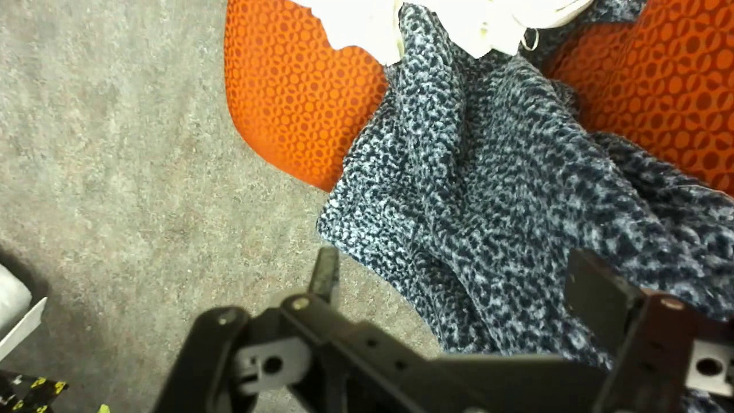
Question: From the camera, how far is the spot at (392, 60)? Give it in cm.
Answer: 42.8 cm.

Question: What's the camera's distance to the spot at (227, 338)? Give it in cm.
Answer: 10.0 cm.

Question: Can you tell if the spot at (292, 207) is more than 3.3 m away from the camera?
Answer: No.

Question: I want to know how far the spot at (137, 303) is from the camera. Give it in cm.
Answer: 168.3 cm.

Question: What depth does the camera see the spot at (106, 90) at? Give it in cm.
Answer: 122.1 cm.

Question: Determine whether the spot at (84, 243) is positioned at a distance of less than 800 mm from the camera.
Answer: No.

